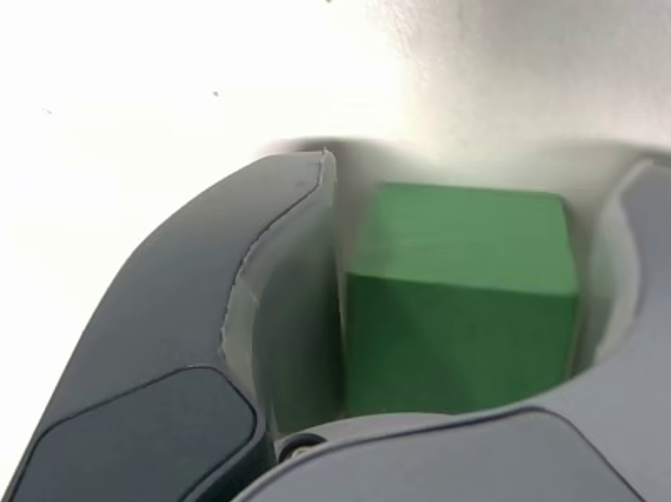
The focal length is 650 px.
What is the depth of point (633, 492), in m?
0.05
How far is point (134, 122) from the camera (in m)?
0.15
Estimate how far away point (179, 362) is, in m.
0.08
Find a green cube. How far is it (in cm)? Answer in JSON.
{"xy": [459, 272], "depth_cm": 11.2}
